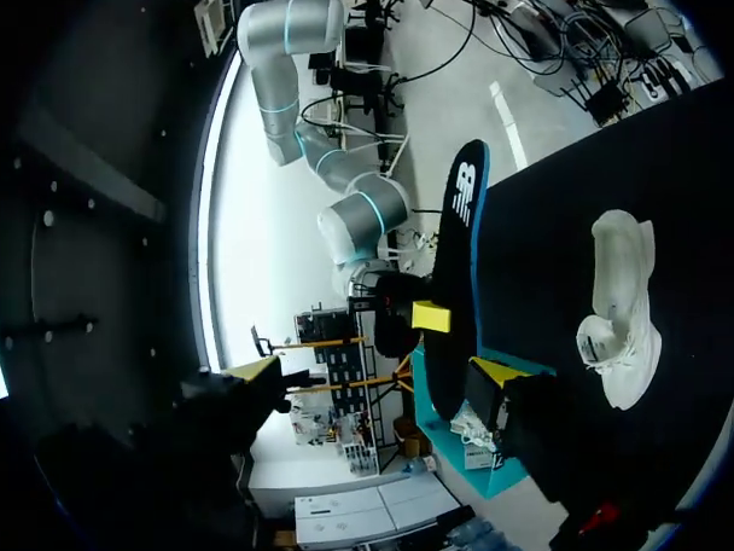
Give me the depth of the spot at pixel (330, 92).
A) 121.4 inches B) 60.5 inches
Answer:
A)
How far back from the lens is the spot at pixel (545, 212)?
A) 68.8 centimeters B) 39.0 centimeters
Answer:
B)
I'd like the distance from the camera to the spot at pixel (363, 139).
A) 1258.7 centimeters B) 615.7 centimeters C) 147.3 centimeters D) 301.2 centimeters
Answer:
D)
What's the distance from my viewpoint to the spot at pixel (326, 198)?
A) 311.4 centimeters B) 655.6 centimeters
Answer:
A)
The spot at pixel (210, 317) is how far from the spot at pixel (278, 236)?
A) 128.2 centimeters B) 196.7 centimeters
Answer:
A)
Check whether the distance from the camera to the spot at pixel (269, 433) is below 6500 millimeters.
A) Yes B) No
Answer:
A)
